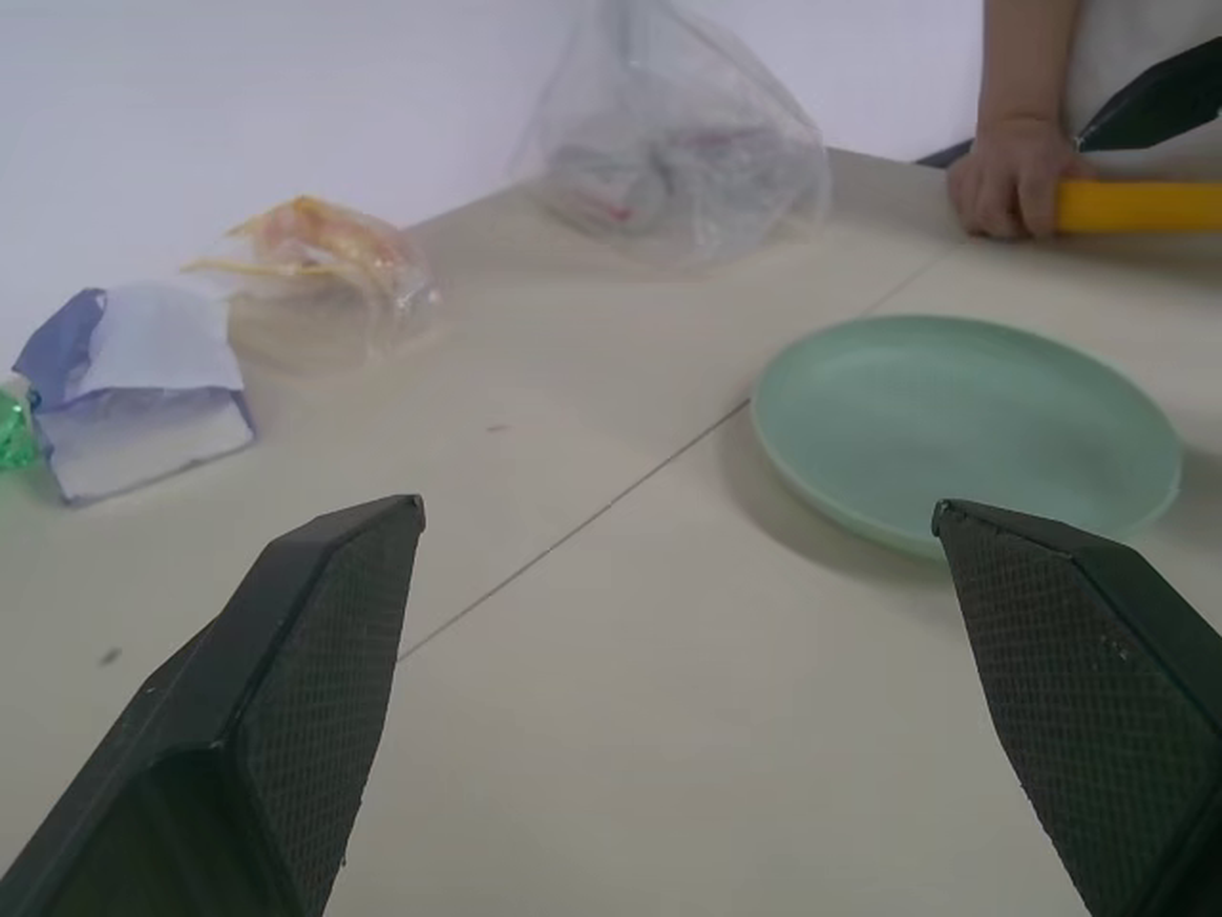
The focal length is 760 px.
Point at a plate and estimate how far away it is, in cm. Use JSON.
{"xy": [967, 411], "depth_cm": 39.2}
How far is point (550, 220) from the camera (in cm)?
66.1
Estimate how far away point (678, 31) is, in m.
0.519
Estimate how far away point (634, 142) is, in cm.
59.4
